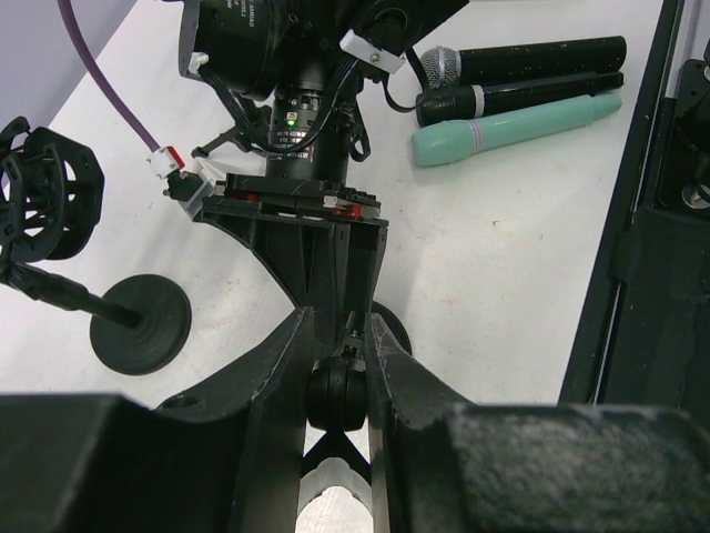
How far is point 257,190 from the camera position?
0.28 meters

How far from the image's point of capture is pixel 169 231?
1.673 ft

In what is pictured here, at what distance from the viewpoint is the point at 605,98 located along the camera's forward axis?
0.48 m

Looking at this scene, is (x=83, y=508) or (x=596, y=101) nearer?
(x=83, y=508)

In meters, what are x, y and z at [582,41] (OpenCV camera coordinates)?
(0.264, -0.263, 0.494)

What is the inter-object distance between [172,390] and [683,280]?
52.7 centimetres

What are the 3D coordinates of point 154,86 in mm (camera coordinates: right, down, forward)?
(-268, -251, 586)

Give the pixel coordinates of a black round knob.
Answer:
[335, 394]

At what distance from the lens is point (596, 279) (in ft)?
1.45

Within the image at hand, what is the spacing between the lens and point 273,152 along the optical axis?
29.0 cm

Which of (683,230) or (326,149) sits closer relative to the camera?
(326,149)

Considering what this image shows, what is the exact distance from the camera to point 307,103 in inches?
10.92

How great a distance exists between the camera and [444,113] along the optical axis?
1.584 feet

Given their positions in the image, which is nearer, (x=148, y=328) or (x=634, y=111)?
(x=148, y=328)

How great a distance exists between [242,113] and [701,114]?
0.47m

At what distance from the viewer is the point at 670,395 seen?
39.5cm

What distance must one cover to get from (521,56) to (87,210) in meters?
0.47

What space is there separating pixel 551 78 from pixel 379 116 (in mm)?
200
